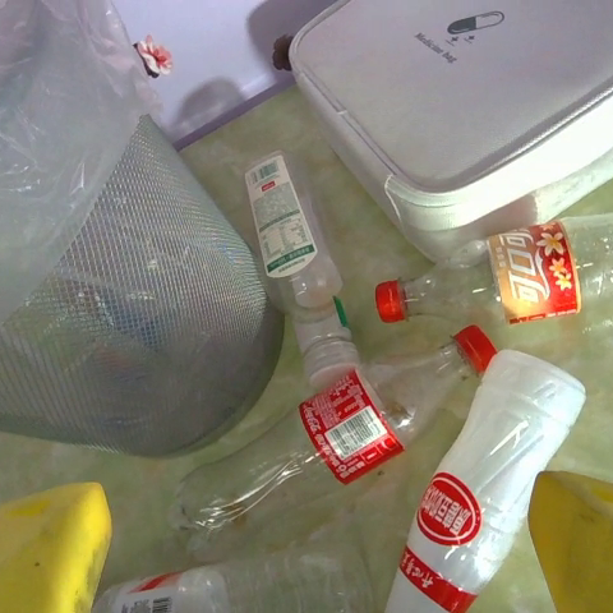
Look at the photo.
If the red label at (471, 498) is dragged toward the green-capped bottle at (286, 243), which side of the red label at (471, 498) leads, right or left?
left
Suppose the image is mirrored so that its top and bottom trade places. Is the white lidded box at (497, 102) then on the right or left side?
right
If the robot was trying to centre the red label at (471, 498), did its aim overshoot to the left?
yes
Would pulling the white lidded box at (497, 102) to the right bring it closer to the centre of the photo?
no
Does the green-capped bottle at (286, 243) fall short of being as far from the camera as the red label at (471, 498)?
no
